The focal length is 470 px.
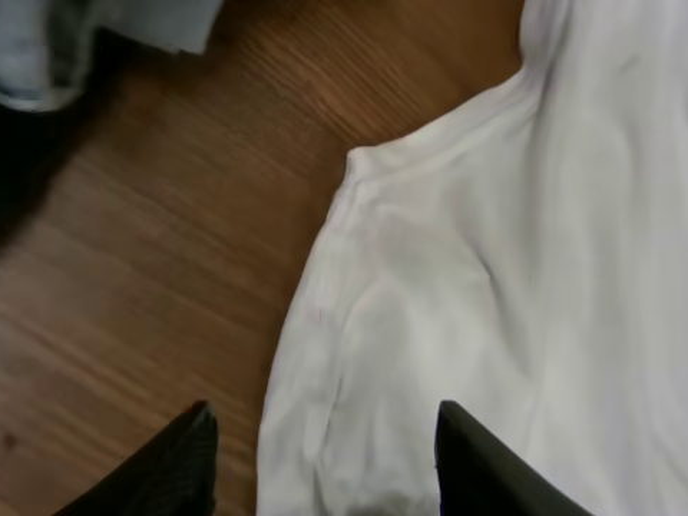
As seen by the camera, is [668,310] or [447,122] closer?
[447,122]

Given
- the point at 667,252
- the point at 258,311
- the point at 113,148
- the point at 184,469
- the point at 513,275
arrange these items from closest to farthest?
the point at 184,469, the point at 113,148, the point at 258,311, the point at 513,275, the point at 667,252

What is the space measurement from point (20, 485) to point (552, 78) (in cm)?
29.0

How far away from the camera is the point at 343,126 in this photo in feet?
0.64

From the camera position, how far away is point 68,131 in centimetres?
16.6

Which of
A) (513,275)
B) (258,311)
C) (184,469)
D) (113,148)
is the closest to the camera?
(184,469)

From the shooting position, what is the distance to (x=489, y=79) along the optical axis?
0.688 feet

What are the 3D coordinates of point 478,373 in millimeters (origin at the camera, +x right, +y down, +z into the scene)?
(67, 58, 236)

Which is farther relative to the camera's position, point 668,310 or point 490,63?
point 668,310

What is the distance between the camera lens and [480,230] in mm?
222

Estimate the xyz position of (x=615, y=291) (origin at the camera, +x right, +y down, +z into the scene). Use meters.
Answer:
(0.145, 0.018, 0.252)

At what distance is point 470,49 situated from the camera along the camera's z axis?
0.20 m

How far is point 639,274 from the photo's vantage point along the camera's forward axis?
0.836 feet

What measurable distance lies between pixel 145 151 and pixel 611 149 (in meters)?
0.22

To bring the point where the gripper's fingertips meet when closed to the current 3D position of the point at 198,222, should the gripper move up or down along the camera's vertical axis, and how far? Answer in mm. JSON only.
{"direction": "up", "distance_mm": 48}

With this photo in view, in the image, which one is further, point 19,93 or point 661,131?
point 661,131

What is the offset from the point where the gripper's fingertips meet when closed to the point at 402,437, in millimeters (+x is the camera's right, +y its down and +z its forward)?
(32, 55, 135)

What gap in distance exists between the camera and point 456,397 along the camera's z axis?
234 mm

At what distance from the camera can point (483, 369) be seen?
0.775 ft

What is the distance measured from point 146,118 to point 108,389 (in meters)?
0.11

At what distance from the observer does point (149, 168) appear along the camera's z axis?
0.18m

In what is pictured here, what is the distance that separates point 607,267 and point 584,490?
0.13 m

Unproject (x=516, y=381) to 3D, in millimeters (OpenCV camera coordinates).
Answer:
(90, 64, 244)

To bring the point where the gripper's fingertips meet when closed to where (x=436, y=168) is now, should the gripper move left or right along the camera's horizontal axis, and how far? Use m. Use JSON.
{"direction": "right", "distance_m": 0.045}

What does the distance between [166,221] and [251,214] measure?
33 mm

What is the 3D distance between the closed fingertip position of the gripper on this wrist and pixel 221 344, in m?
0.11
